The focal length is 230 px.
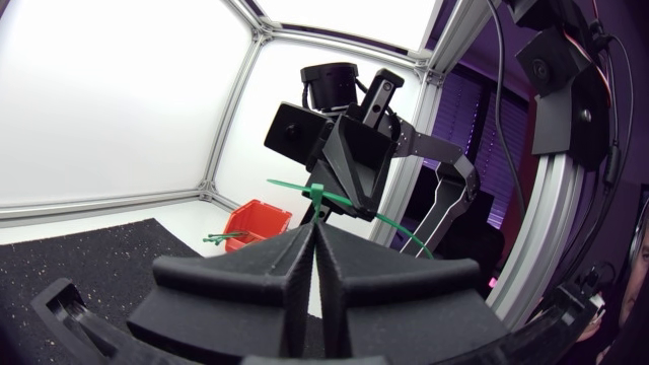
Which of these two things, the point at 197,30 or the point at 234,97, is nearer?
the point at 197,30

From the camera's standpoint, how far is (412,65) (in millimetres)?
726

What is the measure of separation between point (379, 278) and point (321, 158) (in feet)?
0.501

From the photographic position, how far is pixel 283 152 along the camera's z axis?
20.4 cm

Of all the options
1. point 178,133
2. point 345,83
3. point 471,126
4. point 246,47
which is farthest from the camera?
point 471,126

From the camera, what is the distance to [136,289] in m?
0.276

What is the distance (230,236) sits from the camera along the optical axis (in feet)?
1.777

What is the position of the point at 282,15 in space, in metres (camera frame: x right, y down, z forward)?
(-0.123, -0.568, 0.734)

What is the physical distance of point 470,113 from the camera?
2262 millimetres

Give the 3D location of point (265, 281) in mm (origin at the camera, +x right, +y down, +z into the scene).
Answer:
(-9, 22, 38)

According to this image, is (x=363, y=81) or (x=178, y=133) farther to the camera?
(x=363, y=81)

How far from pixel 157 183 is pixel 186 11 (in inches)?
22.78

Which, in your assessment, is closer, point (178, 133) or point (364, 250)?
point (364, 250)

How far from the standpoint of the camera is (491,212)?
207.4 cm

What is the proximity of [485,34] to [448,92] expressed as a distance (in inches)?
36.63

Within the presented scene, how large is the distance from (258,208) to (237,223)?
0.126 m

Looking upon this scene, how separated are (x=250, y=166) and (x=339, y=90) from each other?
710 millimetres

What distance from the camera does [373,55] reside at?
0.766 metres

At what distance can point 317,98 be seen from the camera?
0.260 meters

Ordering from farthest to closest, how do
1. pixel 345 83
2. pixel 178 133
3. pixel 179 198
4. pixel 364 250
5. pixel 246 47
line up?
pixel 246 47
pixel 179 198
pixel 178 133
pixel 345 83
pixel 364 250

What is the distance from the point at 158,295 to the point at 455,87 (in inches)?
118.82

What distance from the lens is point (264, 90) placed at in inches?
34.88

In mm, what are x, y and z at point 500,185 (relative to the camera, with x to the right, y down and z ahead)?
(2157, 229, 2032)
